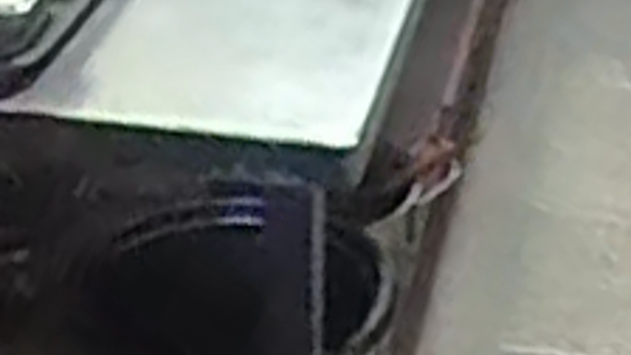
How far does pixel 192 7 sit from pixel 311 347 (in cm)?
30.6

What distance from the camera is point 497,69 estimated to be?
8.684ft

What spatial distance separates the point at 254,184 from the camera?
1103mm

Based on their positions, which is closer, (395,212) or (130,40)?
(130,40)

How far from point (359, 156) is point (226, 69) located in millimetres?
207

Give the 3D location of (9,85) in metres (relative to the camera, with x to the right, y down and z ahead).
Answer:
(-0.216, -0.065, 1.108)

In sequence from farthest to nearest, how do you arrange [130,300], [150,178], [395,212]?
[395,212] → [130,300] → [150,178]

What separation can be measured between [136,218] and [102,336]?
0.467 ft

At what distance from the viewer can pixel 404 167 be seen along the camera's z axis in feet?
5.232

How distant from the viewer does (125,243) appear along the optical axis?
1236 mm

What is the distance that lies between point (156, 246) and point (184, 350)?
103 millimetres

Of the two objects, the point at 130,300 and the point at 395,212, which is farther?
the point at 395,212

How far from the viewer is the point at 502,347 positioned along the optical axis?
2.139 meters

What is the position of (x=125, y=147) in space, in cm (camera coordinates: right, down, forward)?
(-13.8, -2.1, 114.3)

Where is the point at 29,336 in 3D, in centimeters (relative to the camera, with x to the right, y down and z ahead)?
(-24.7, 13.7, 135.7)

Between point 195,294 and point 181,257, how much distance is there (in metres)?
0.034

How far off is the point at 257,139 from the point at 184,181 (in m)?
0.097

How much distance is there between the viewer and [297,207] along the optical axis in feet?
3.616

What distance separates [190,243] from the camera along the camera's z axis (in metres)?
1.208

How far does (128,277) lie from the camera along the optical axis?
127.5cm

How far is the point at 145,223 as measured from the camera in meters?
1.208

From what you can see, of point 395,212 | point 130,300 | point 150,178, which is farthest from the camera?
point 395,212
